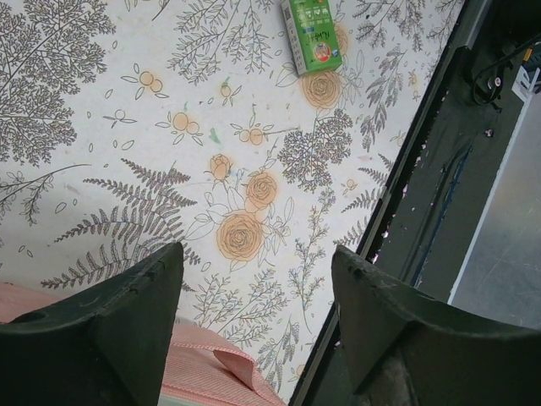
Question: Say the depth of pixel (431, 105). Reply in plain English.
Answer: Approximately 14.9 inches.

Question: Along the viewing direction, how far away is the tabletop at (155, 127)? Reply in plain English.
Answer: Looks like 10.1 inches.

Question: I'd like the distance from the camera to the small green box at (312, 34). Reply in plain English.
Answer: Looks like 11.4 inches.

Question: Say the depth of pixel (32, 112). Reply in plain English.
Answer: About 8.7 inches.

Question: quick check: pixel (439, 324) or pixel (515, 86) closer to cam? Reply in plain English.
Answer: Pixel (439, 324) is nearer the lens.

Question: Does pixel (476, 173) appear closer to the camera than pixel (228, 233) in this picture?
Answer: no

Question: How distant is the tabletop at (155, 127) from the small green box at (312, 34)? Reply in plain English.
Answer: I'd say 5.7 inches.

Question: Tell me the distance between pixel (228, 233) and pixel (515, 86). Reply in plain English.
Answer: Straight line: 15.2 inches.

